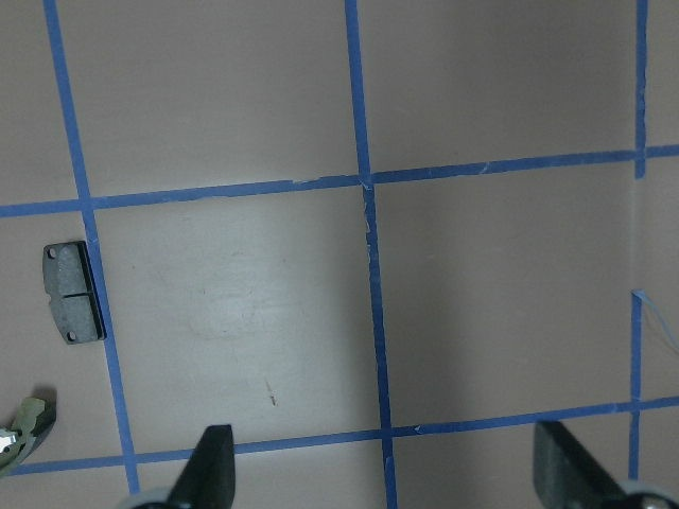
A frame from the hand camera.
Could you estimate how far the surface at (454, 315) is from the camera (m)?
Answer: 0.450 metres.
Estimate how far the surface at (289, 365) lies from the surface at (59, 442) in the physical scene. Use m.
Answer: 0.224 metres.
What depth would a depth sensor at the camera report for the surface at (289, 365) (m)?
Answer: 0.451 metres.
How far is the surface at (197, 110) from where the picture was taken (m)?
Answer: 0.409 metres.
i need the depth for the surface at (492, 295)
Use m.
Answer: 0.448 metres.
